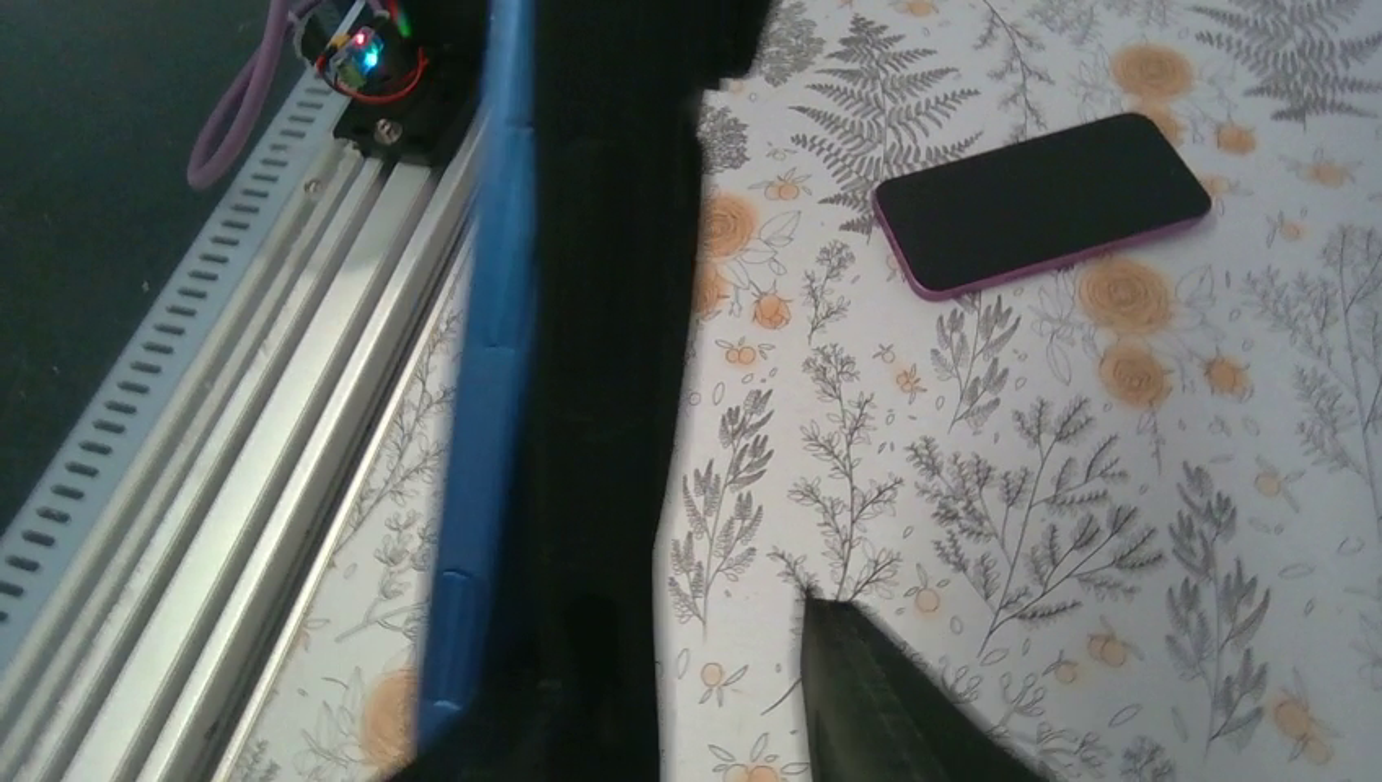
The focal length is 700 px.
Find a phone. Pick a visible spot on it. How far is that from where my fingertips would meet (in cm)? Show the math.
Where the fingertips would meet: at (708, 646), depth ~ 9.5 cm
Phone: at (1029, 207), depth ~ 33.6 cm
Forward = object depth - fingertip depth = 33.6 - 9.5 = 24.1 cm
Right of the fingertips ~ 16.0 cm
Down from the fingertips ~ -12.5 cm
Total distance = sqrt(forward**2 + right**2 + down**2) = sqrt(24.1**2 + 16.0**2 + (-12.5)**2) = 31.5 cm
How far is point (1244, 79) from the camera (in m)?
0.367
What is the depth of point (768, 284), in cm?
34.1
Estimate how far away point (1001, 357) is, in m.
0.315
